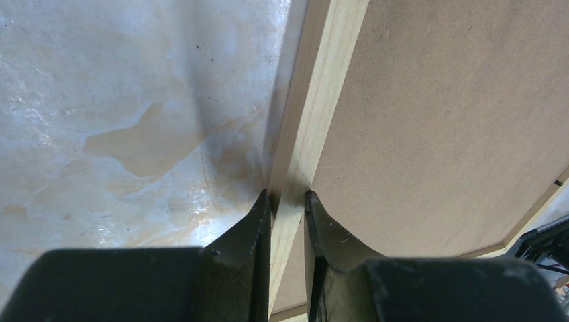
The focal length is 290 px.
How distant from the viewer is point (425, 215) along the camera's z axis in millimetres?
227

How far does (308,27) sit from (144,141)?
0.076m

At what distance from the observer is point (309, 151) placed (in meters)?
0.131

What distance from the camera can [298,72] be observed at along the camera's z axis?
11.5 cm

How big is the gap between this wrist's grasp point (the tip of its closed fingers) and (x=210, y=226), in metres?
0.044

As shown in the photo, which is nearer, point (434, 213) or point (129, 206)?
point (129, 206)

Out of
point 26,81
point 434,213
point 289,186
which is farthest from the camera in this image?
point 434,213

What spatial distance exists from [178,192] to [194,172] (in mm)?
13

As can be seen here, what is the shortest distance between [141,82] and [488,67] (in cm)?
17.0

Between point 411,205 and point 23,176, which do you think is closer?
point 23,176

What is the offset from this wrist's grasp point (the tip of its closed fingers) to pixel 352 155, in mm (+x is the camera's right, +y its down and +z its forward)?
(33, -22, 4)

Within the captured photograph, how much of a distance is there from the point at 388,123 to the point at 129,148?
0.120 metres

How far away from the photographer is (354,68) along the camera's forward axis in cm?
12.1

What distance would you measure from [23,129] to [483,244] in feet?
1.327

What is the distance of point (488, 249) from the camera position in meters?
0.347

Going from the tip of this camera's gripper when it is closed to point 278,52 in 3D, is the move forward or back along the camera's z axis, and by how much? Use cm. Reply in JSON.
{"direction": "back", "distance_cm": 3.7}

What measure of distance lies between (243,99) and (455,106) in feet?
0.401

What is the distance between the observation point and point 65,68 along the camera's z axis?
8.8 cm

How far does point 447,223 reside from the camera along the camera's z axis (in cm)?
25.2

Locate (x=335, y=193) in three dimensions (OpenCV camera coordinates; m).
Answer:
(0.027, 0.019, 0.166)

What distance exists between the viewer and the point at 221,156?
5.06 inches

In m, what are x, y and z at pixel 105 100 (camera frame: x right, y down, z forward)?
(-0.062, -0.020, 0.097)

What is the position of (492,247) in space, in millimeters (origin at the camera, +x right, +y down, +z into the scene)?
(248, 105, 350)

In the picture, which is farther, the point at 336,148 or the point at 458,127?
the point at 458,127

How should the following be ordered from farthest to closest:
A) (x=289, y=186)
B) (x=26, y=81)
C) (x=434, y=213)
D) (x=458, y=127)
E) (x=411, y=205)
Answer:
(x=434, y=213), (x=411, y=205), (x=458, y=127), (x=289, y=186), (x=26, y=81)

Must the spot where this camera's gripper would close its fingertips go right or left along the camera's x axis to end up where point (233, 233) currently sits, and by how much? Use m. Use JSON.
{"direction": "left", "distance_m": 0.017}

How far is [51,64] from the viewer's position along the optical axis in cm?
8.5
